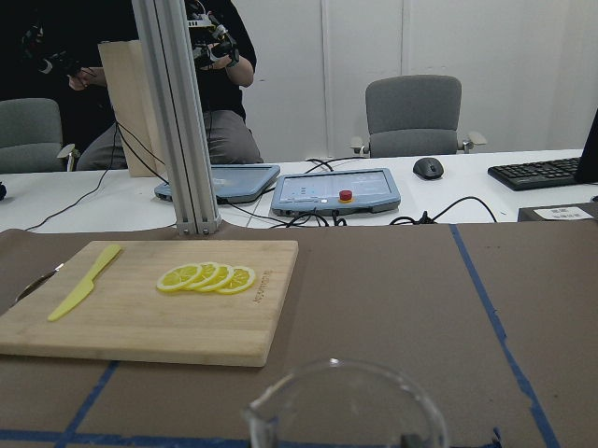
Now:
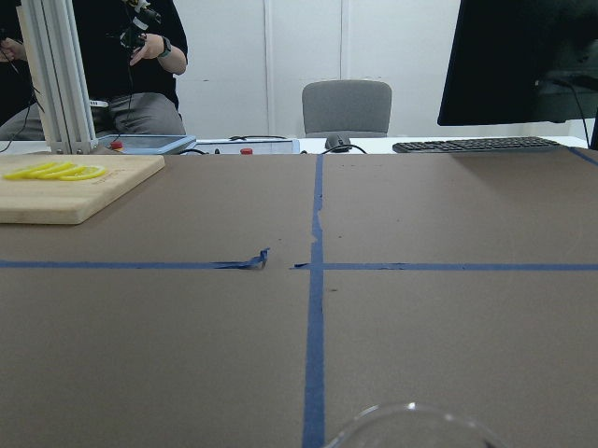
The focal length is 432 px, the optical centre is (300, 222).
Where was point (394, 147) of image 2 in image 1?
[491, 171]
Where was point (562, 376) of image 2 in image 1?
out of view
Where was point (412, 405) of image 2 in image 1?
out of view
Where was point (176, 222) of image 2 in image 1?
[361, 362]
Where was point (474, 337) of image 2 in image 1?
out of view
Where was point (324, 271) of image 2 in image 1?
out of view
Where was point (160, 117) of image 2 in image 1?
[234, 138]
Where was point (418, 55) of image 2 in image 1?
[484, 41]
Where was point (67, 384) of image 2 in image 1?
out of view
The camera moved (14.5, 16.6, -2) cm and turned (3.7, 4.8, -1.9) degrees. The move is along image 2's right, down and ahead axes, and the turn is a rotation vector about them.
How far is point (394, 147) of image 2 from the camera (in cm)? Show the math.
Match in image 1: (491, 171)
Lens distortion: small
With the camera's turn undone = (491, 171) rotated by (-3.7, -4.8, 1.9) degrees = (449, 206)
Parallax in y = 206 - 147 = 59 px
Pixels from centre = 206 - 222 = -16 px
Depth = (focal length * move down - pixels from centre * move ahead) / parallax = (432 * 16.6 - (-16) * (-2)) / 59 = (7171.2 - 32) / 59 = 7139.2 / 59 = 121.0 cm
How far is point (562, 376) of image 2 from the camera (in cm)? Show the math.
Match in image 1: out of view, so can't triangulate
Depth ~ 22.6 cm
